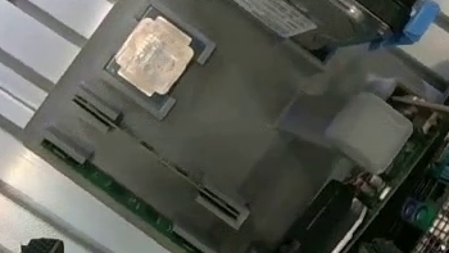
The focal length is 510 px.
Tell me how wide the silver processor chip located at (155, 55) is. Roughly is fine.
4 cm.

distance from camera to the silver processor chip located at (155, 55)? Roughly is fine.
34 cm.

